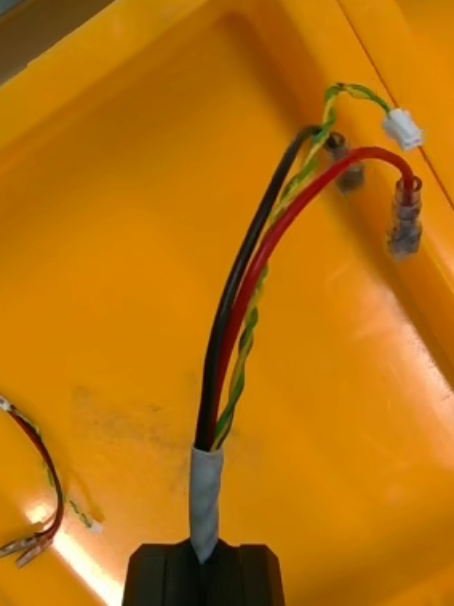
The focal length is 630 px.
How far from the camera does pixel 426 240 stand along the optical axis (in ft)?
0.725

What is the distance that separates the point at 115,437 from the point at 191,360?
0.055 m

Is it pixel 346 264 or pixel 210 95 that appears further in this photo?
pixel 346 264

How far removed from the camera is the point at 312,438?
12.62 inches

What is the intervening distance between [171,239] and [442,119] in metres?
0.126

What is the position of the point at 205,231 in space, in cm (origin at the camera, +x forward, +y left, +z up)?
(28.1, 1.0, 3.2)

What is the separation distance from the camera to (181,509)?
0.331m

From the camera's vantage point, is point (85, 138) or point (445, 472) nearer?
point (85, 138)

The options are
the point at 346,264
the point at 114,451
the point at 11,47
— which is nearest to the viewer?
the point at 11,47

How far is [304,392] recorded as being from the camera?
31.1 cm

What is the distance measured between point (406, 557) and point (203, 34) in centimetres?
28.5

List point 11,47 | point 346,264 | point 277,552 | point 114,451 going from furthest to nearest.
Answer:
1. point 277,552
2. point 114,451
3. point 346,264
4. point 11,47

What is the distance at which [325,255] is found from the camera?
28.8 cm

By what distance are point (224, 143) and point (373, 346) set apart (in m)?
0.119

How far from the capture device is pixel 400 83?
20.2 centimetres

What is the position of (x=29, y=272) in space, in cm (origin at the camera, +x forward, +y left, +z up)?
(28.3, 8.9, 1.4)

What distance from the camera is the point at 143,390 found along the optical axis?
1.005 feet

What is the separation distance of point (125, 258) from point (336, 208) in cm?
9.7

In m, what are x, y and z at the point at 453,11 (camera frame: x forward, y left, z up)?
(0.253, -0.093, 0.120)

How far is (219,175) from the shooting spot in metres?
0.273

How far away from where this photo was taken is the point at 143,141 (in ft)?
0.873

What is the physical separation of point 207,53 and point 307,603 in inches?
11.45

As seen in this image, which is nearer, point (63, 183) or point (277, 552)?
point (63, 183)
